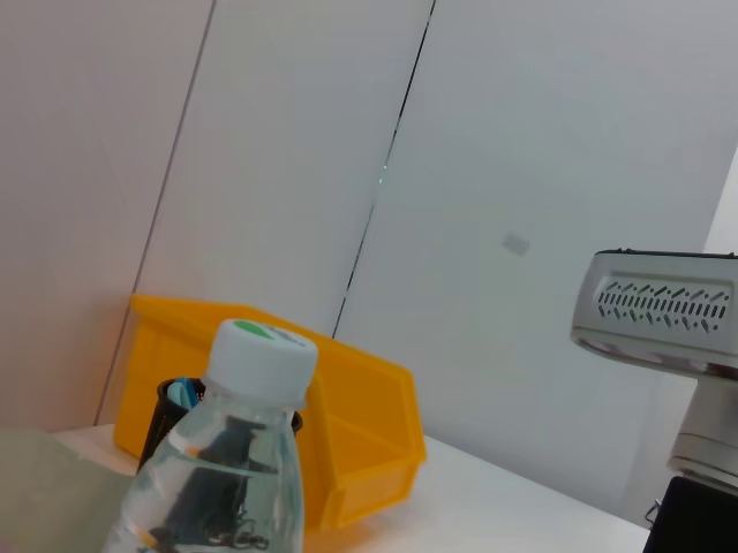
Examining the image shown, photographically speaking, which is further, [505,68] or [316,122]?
[505,68]

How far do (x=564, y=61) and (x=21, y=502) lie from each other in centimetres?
76.3

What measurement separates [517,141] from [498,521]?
1.528ft

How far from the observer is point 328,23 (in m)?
0.721

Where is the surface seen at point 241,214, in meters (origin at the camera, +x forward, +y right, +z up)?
(0.688, -0.118, 0.064)

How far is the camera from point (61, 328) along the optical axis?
52.6 centimetres

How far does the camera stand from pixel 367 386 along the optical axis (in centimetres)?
57.9

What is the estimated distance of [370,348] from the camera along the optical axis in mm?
950

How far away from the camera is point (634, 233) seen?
838 mm

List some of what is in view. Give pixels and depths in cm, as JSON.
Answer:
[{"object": "bottle", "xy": [232, 462], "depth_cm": 20.4}]

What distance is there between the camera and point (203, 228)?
642 millimetres

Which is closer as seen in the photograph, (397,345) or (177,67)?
(177,67)

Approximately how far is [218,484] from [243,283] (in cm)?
53.6

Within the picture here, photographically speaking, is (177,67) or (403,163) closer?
(177,67)

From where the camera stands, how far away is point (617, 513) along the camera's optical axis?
833mm

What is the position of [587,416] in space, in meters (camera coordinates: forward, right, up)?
(0.849, 0.271, -0.165)

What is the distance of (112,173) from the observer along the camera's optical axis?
0.525m

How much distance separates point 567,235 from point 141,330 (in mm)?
541
